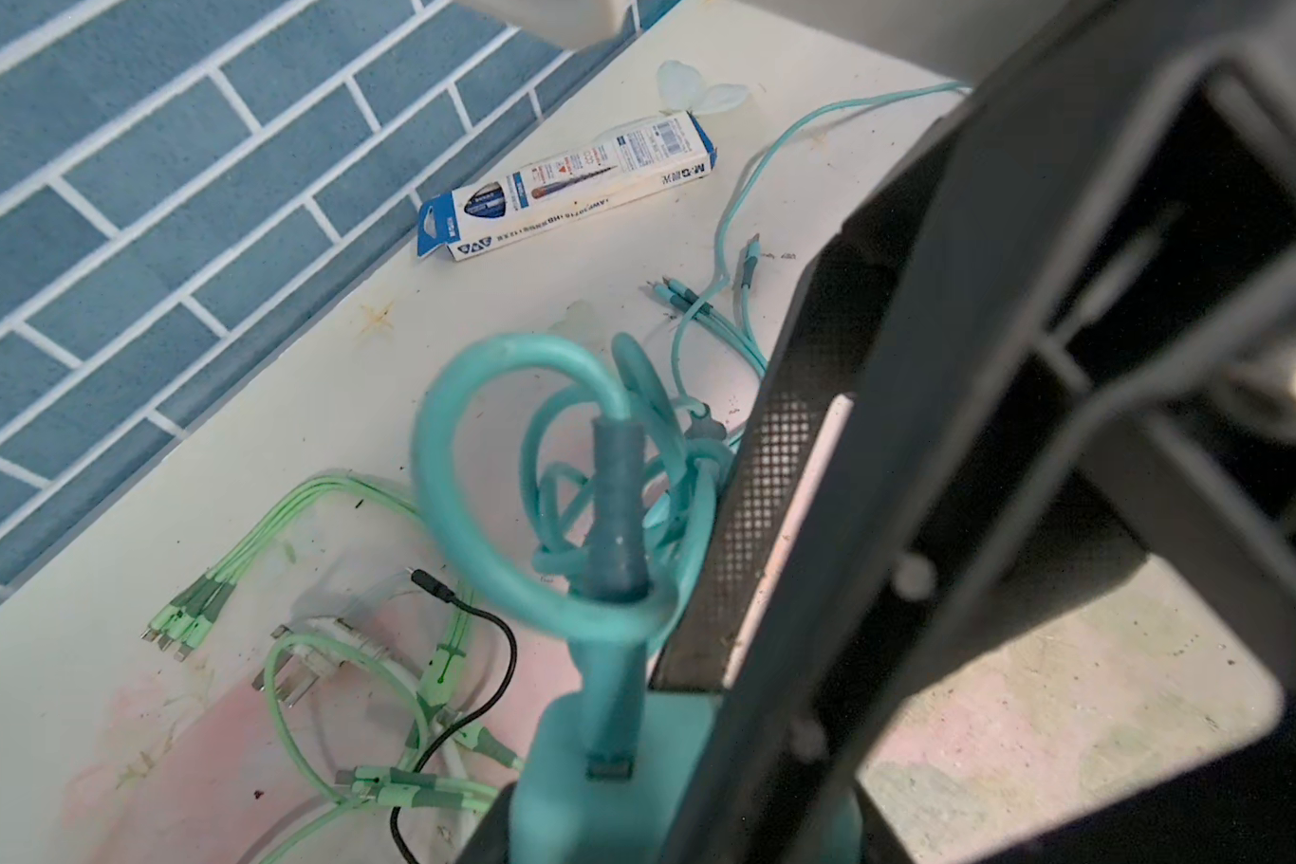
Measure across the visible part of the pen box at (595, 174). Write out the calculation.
Real size ≈ 20.1 cm
Edge pixels: (417, 237), (703, 137)
Apparent size = √((703 - 417)² + (237 - 137)²) = 303 px
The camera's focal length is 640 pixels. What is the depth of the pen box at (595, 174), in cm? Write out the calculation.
Distance = focal length × real size / apparent size = 640 × 20.1 / 303 = 42.5 cm
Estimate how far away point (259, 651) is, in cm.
32.1
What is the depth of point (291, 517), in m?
0.35
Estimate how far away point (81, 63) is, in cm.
30.1
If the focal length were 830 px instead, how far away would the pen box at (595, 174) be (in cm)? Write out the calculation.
Distance = focal length × real size / apparent size = 830 × 20.1 / 303 = 55.1 cm
